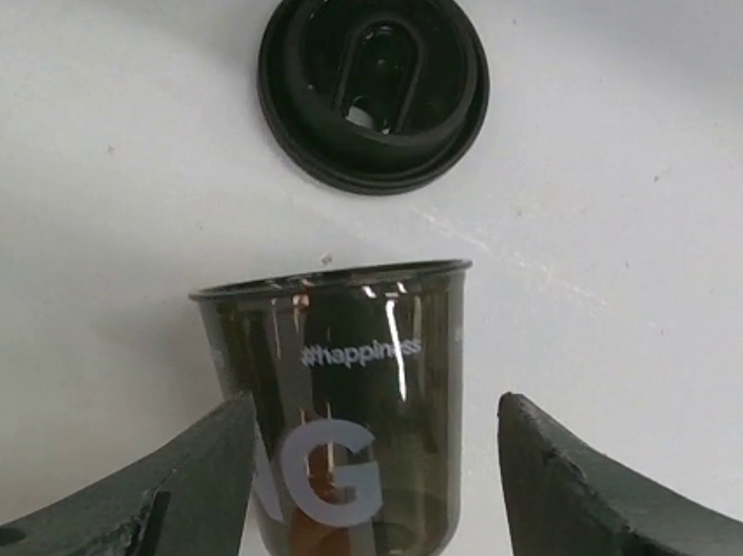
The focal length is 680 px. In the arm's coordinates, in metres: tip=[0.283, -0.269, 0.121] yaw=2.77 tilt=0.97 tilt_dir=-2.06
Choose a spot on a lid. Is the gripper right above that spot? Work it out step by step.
Lid: at (374, 74)
Going straight down, the gripper lands at: (356, 409)
Error right in the picture ≈ 0.015 m
Error up in the picture ≈ 0.121 m
Picture right, in the arm's axes = (cos(yaw), sin(yaw)) = (cos(2.77), sin(2.77)) = (-0.932, 0.363)
Picture up, in the arm's axes = (-sin(yaw), cos(yaw)) = (-0.363, -0.932)
Move = error right × picture right + error up × picture up = 0.015 × (-0.932, 0.363) + 0.121 × (-0.363, -0.932) = (-0.058, -0.107) m
New position = tip + move = (0.283, -0.269) + (-0.058, -0.107) = (0.225, -0.376) m
Distance to move = √((-0.058)² + (-0.107)²) = 0.122 m
Lined up (within 0.02 m)? 0.122 ≥ 0.02, so no
